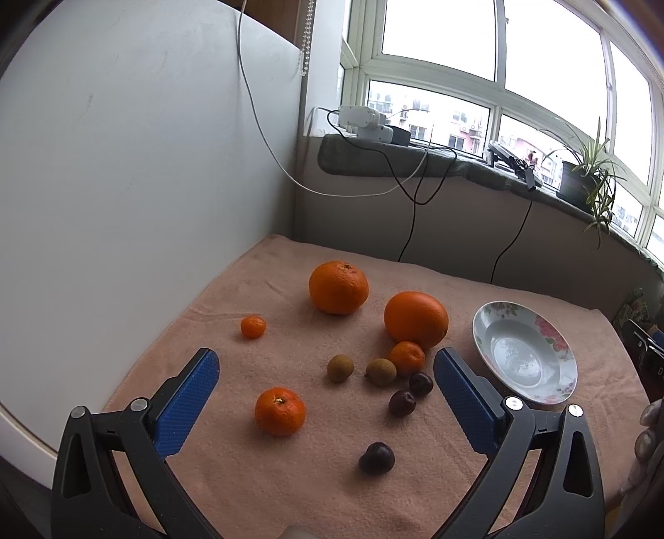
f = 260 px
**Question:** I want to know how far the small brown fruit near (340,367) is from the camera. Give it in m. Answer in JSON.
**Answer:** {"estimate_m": 0.227}

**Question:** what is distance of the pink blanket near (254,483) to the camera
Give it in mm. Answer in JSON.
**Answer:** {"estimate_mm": 137}

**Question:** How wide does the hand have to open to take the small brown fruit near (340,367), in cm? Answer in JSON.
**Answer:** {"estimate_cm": 2.8}

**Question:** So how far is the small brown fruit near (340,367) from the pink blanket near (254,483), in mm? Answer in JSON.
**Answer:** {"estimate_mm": 131}

